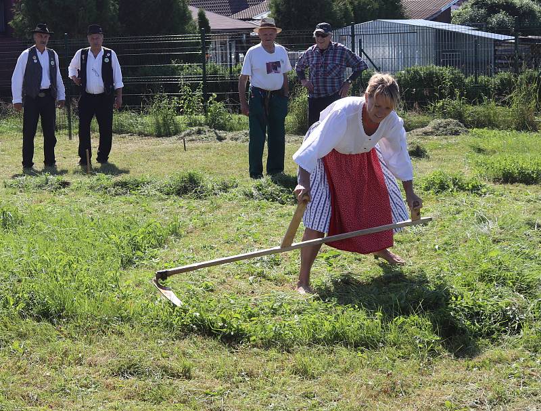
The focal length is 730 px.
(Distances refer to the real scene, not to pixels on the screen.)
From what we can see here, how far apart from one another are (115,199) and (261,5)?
37.6 metres

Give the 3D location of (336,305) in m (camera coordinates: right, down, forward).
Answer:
(0.41, 0.63, 4.56)

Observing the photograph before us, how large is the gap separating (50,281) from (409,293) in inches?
92.8

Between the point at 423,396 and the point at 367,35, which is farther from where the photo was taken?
the point at 367,35

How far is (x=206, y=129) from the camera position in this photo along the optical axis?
1347 centimetres

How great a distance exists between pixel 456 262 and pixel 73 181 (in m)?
5.30

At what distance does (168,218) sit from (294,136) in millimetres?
6382

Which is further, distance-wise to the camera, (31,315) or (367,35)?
(367,35)

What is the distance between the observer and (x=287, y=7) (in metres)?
29.2

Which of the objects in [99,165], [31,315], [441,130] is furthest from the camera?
[441,130]

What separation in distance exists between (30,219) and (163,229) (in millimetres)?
1311

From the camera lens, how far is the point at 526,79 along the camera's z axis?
13914 millimetres

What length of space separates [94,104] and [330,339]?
7168 mm

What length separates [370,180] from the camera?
509 centimetres

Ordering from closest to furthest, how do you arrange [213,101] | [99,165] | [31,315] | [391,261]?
1. [31,315]
2. [391,261]
3. [99,165]
4. [213,101]

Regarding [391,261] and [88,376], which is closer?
[88,376]

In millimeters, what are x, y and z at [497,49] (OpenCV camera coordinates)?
(4984, -3431, 15938)

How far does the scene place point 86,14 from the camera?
20.7m

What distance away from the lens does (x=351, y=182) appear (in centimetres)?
500

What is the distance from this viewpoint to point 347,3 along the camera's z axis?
32625 mm

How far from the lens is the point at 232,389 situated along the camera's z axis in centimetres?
362

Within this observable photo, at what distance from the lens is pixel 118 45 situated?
1853cm

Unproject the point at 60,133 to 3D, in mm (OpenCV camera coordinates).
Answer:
(-4131, -1410, 14273)
